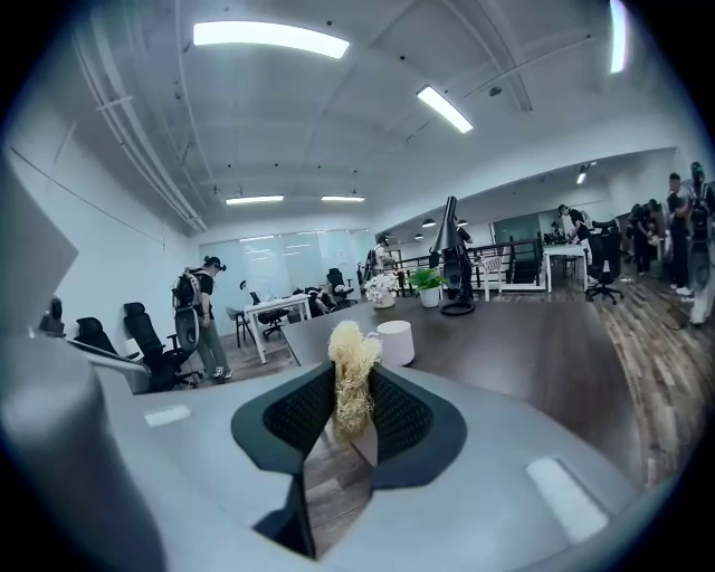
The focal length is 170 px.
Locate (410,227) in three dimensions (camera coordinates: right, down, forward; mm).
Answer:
(1791, -1725, 5203)

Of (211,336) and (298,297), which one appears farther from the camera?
(298,297)

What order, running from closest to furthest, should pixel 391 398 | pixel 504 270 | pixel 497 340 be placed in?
pixel 391 398 < pixel 497 340 < pixel 504 270

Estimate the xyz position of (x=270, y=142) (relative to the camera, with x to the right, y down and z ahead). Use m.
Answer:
(-1.634, -2.678, 2.529)

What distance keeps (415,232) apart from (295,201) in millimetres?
3868

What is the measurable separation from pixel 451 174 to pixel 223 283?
5962 mm

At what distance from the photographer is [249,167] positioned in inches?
117.45

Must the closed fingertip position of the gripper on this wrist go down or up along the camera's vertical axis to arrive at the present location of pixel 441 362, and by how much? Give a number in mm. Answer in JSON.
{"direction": "down", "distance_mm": 140}

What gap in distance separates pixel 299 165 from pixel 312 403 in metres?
4.646

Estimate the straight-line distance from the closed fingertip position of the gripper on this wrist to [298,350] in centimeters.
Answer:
53.5

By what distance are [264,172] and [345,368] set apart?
15.489 ft

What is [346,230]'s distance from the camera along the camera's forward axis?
5370 mm

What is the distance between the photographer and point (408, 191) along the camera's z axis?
4066 mm

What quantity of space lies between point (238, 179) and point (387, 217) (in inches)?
163.18

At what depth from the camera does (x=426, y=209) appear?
12.640ft

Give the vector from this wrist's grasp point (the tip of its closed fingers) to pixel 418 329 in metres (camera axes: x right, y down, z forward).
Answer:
(0.234, 0.122, 0.468)

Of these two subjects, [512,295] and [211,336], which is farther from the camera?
[512,295]

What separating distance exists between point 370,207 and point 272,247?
336.7 centimetres

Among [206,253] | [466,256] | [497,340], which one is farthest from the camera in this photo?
[206,253]

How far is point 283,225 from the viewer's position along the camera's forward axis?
446.8cm

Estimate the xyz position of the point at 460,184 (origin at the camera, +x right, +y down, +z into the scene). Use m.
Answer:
(2.244, -2.035, 2.972)

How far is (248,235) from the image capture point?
402.7 centimetres

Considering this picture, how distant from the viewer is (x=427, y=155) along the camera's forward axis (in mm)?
3279

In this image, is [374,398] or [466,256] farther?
[466,256]

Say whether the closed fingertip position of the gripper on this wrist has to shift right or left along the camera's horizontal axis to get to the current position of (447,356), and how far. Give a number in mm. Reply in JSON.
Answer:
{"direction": "right", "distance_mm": 232}

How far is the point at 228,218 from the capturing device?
3.778 m

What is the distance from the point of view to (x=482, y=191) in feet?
8.847
